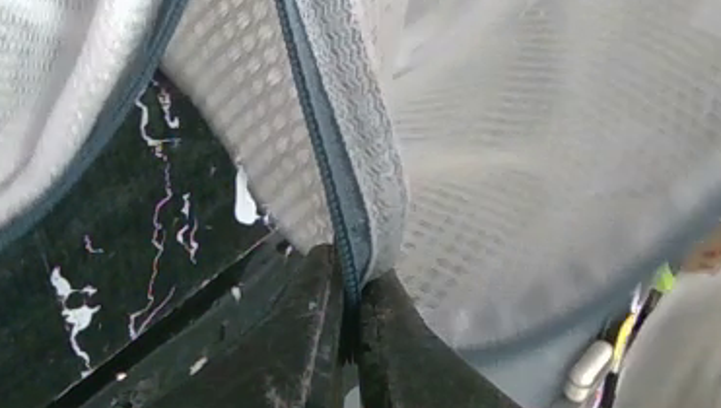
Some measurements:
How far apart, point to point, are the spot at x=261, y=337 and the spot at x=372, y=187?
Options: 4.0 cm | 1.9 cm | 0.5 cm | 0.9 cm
4.0 cm
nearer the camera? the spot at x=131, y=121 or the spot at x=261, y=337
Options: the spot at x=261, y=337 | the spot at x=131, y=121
the spot at x=261, y=337
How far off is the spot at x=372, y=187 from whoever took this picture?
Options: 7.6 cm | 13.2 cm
13.2 cm
